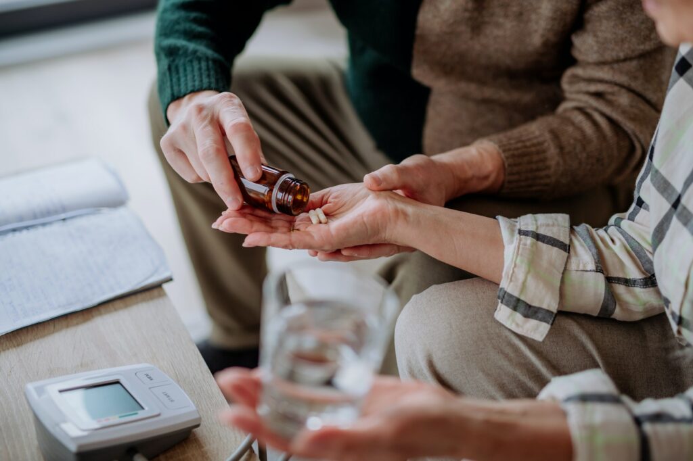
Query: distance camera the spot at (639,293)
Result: 90.6 cm
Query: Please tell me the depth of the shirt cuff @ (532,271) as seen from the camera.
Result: 90.0 cm
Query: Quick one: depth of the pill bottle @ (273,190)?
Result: 94.2 cm
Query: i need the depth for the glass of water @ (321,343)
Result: 71.5 cm
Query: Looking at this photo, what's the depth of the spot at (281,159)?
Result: 121.5 cm
